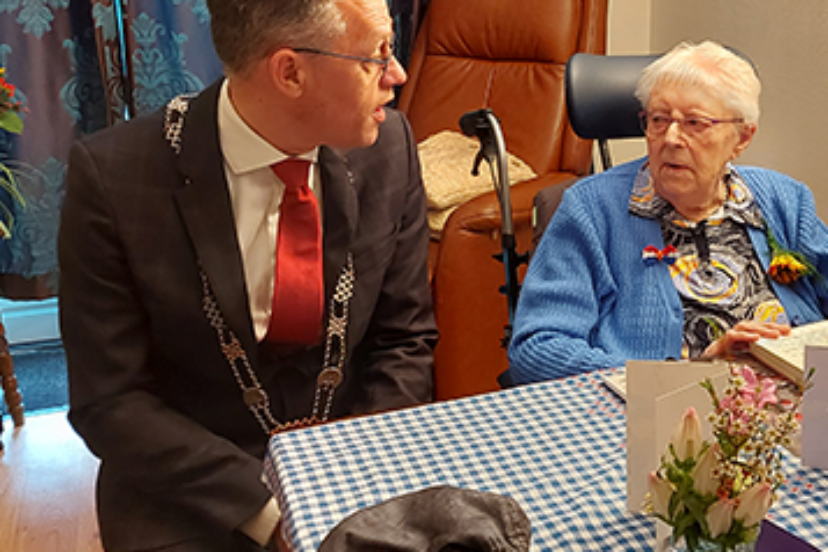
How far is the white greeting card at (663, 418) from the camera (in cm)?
120.6
